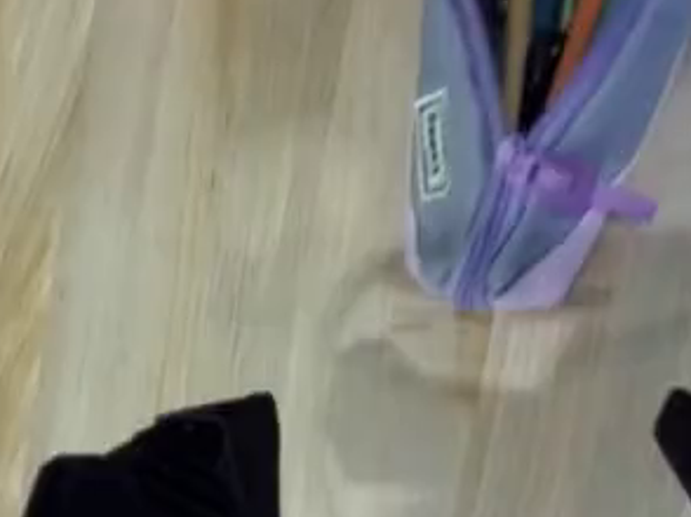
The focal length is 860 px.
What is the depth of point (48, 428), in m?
0.462
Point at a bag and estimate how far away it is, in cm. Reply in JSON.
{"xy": [520, 193], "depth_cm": 29.0}
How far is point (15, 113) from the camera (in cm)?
46.1
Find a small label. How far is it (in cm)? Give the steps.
Pixel: (431, 104)
Edges: (431, 95), (435, 198)
Size in the image = sqrt((435 - 431)^2 + (198 - 95)^2) = 103 px
Physical size ≈ 3.9 cm
Depth = focal length * physical size / size in the image = 860 * 3.9 / 103 = 32.6 cm
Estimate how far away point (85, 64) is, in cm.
44.4
